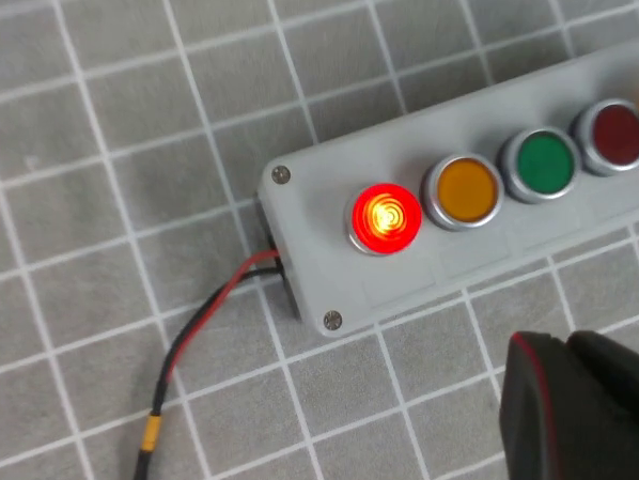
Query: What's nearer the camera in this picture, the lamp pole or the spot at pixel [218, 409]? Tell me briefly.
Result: I can't spot any lamp pole.
